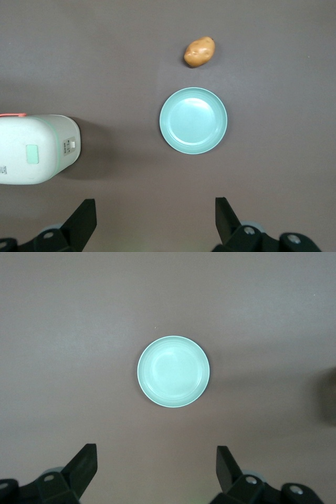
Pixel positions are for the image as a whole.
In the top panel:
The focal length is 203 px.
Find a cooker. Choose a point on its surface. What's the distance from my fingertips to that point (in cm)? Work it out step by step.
Where the fingertips would meet: pixel (157, 196), depth ≈ 15.5 cm
Cooker: pixel (37, 149), depth ≈ 45.4 cm
Ahead = object depth - fingertip depth = 45.4 - 15.5 = 29.9 cm
Right of the fingertips ≈ -29.1 cm
Down from the fingertips ≈ 0.0 cm
Straight-line distance = √(ahead² + right² + down²) = √(29.9² + (-29.1)² + 0.0²) = 41.7 cm
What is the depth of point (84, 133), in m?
0.629
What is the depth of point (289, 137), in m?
0.616
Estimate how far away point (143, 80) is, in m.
0.608
